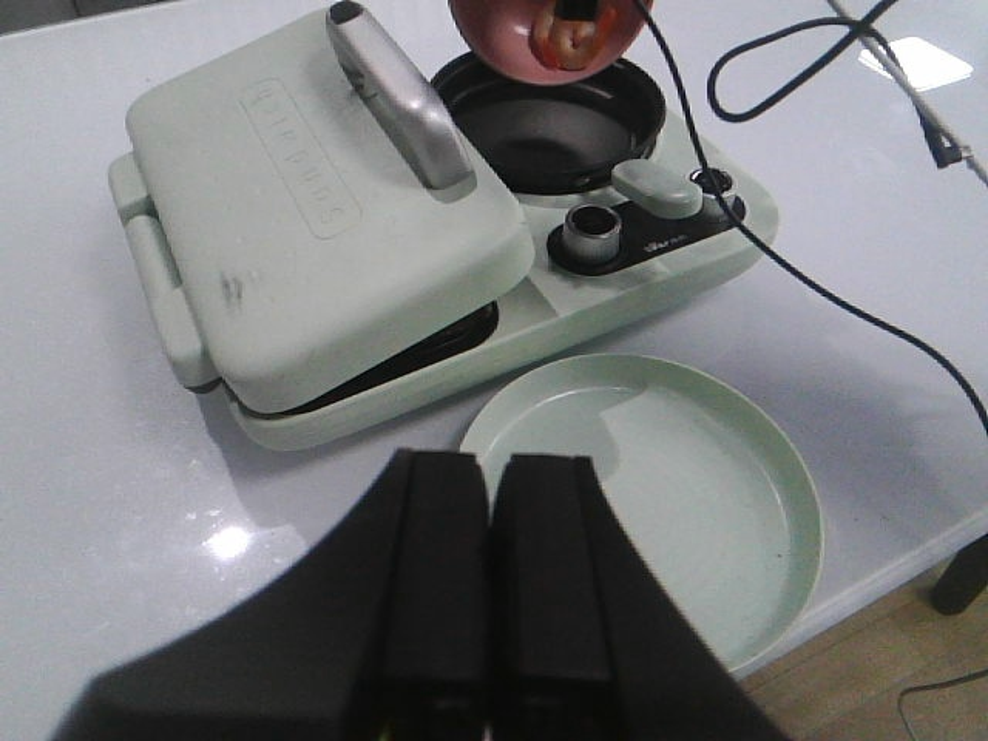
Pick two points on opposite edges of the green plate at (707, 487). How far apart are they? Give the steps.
Real size ≈ 17.7 cm
Opposite edges: (527, 376), (811, 589)
Size in pixels = sqrt((811 - 527)^2 + (589 - 376)^2) = 355 px
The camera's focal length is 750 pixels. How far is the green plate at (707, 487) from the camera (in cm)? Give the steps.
Depth = focal length * real size / size in pixels = 750 * 17.7 / 355 = 37.4 cm
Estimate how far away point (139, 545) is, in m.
0.39
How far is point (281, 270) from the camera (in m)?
0.36
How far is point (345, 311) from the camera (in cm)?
34.7
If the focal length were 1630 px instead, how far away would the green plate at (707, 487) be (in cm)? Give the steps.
Depth = focal length * real size / size in pixels = 1630 * 17.7 / 355 = 81.3 cm
